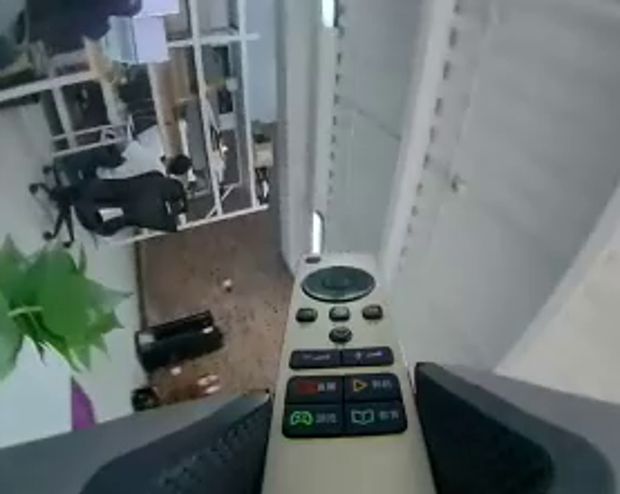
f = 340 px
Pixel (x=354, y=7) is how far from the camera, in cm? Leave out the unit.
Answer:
270.2
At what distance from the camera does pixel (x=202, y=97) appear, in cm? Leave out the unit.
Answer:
292.2
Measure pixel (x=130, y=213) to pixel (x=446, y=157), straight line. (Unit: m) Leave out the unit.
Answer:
2.408
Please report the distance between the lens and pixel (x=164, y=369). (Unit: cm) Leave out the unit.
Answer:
430.3
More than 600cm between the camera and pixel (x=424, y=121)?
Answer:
No
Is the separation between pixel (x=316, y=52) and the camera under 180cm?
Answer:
No
